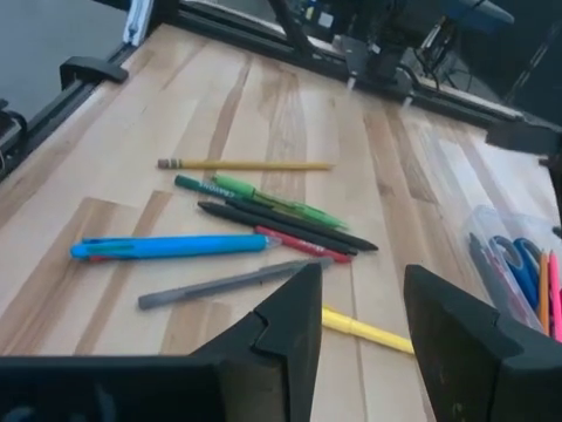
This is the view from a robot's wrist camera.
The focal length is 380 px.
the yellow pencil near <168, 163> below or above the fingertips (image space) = Above.
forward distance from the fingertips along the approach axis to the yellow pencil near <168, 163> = 0.25 m.
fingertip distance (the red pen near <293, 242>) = 0.22 m.
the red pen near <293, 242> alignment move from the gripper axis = Left 0.04 m, then down 0.08 m.
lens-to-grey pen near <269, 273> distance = 0.30 m.
